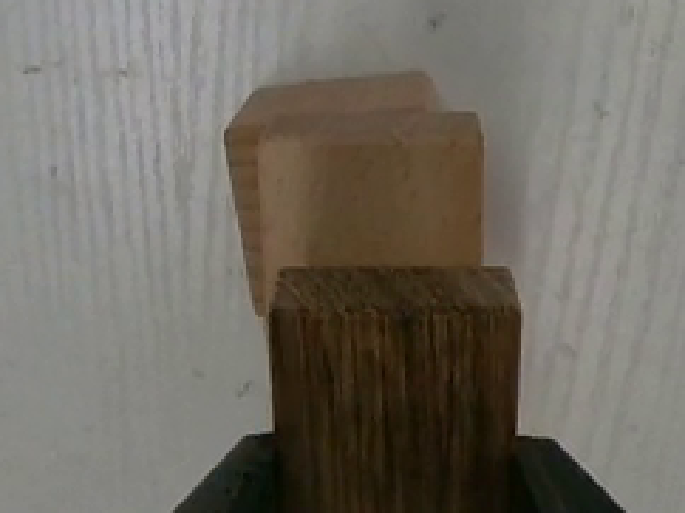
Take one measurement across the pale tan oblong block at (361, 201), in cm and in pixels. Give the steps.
Real size ≈ 2.9 cm
Edges: (261, 207), (481, 195)
Size in the image = √((481 − 261)² + (207 − 195)²) = 220 px
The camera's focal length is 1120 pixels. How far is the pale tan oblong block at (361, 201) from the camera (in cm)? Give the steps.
Depth = focal length × real size / size in the image = 1120 × 2.9 / 220 = 14.8 cm
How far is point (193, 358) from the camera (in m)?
0.205
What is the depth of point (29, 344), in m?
0.204
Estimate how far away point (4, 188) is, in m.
0.194
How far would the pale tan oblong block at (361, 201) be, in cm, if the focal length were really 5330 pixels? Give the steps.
Depth = focal length × real size / size in the image = 5330 × 2.9 / 220 = 70.3 cm
